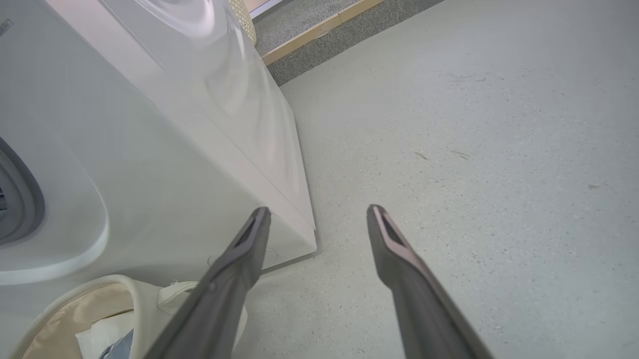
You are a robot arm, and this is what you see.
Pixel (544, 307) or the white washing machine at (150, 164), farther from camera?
Pixel (544, 307) is further.
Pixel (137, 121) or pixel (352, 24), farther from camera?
Pixel (352, 24) is further.
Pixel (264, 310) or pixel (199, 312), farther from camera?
Pixel (264, 310) is further.
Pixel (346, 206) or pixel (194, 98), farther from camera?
Pixel (346, 206) is further.
